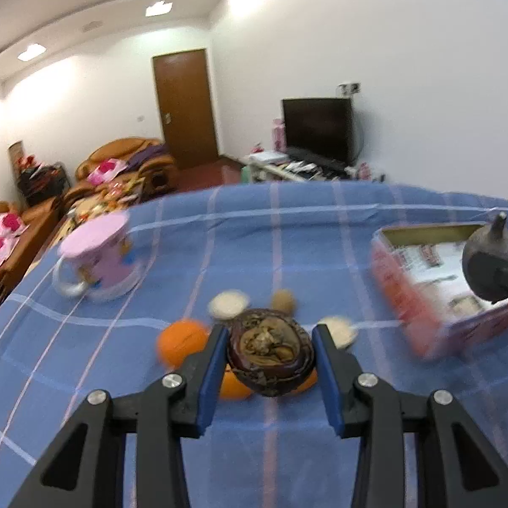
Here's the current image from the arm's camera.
Operator: If a wiper moved leftward across the whole photo, which would it pass later, the pink cartoon mug @ (98, 247) or the dark purple round fruit @ (271, 352)?
Robot: The pink cartoon mug
Operator: Suppose the image is mirrored top-to-bottom; is the dark purple round fruit @ (271, 352) then positioned higher in it than the pink cartoon mug @ (98, 247)?
Robot: Yes
Operator: To move the view from the pink cartoon mug @ (98, 247) over to the dark purple round fruit @ (271, 352), should the camera pan right or left?
Robot: Right
Operator: After exchanging the positions of the dark purple round fruit @ (271, 352) and the pink cartoon mug @ (98, 247), would the camera see the pink cartoon mug @ (98, 247) as the nearer of the two?
Robot: Yes
